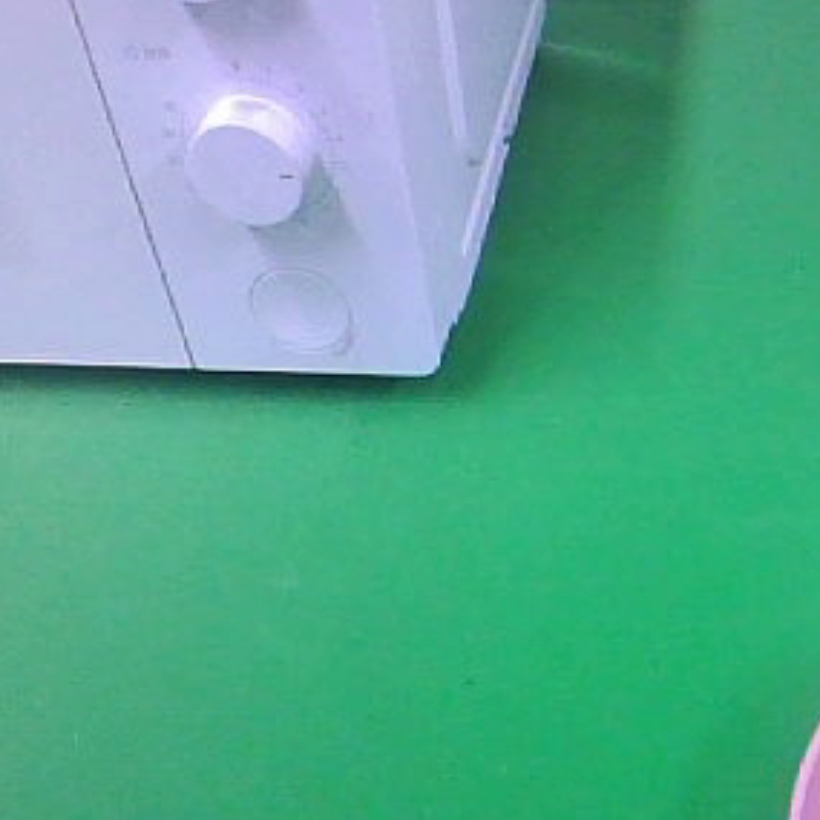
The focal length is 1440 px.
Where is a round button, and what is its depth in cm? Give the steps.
Pixel: (306, 312)
Endpoints: (254, 312), (349, 312)
Size in the image = 349 - 254 = 95 px
True size ≈ 3.3 cm
Distance = focal length × true size / size in the image = 1440 × 3.3 / 95 = 50.0 cm
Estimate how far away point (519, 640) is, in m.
0.46
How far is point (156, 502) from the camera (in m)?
0.51
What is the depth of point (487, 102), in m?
0.56
